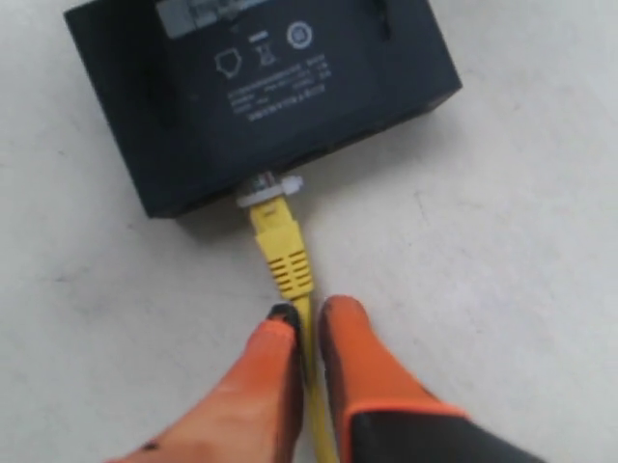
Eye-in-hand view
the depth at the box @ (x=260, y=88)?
~107 mm

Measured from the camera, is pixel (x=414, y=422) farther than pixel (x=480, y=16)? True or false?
False

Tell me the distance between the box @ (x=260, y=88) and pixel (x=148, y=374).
~84 mm

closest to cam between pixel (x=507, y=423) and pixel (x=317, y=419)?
Pixel (x=317, y=419)

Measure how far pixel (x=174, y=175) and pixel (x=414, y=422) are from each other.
~71 mm

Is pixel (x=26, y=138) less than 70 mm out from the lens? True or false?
False

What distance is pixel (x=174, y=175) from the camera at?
~107 mm

